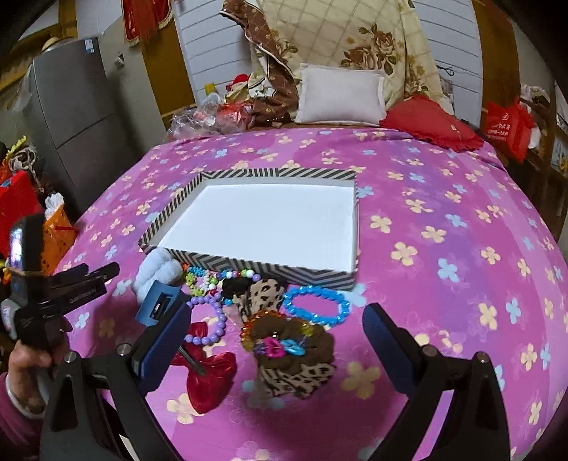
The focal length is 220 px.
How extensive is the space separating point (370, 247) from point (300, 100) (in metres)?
0.893

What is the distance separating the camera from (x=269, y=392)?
0.158 meters

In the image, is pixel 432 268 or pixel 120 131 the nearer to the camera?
pixel 432 268

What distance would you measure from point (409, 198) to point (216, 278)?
1.160 feet

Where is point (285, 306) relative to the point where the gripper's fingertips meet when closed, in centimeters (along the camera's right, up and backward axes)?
(1.1, -3.3, -10.1)

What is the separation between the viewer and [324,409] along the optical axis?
150 mm

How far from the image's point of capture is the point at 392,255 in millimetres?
258

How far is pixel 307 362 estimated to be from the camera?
0.173 m

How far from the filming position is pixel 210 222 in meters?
0.371

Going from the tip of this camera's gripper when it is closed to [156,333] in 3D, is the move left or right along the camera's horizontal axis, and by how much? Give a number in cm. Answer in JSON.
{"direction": "left", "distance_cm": 5.0}

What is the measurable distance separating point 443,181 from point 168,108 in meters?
1.607

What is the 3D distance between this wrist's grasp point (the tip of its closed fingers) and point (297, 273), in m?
0.106

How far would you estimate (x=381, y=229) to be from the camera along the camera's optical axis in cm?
29.4

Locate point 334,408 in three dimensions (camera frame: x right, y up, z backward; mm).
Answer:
(55, -150, -148)

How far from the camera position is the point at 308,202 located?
363mm

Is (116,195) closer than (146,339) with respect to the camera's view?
No

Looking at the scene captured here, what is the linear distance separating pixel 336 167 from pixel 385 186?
0.124 meters

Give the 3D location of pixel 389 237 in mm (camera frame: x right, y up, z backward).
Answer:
(165, 7, -280)

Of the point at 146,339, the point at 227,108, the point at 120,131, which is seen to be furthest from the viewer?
the point at 120,131

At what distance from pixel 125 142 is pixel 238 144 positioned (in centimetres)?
111.9

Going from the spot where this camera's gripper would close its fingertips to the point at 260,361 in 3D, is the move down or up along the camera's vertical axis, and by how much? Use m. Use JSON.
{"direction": "down", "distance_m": 0.068}

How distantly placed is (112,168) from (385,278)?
159.4cm

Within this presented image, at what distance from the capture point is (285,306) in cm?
23.1

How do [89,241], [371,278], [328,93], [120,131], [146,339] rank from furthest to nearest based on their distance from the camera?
[120,131] > [328,93] > [89,241] > [371,278] > [146,339]

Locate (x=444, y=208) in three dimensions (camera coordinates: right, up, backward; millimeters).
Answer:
(310, 62, -300)

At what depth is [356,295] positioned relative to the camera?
9.03 inches
